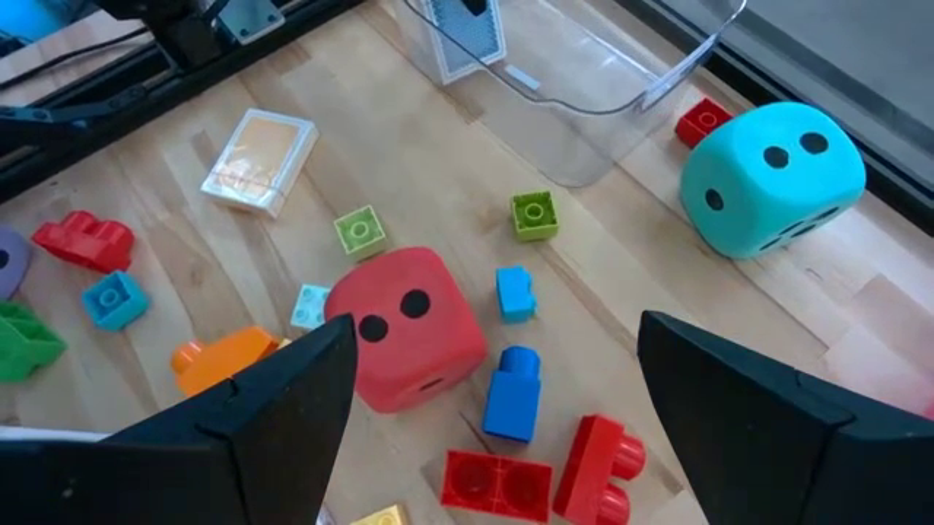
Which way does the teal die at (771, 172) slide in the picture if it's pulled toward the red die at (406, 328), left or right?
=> Left
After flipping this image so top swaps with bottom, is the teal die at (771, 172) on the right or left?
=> Right
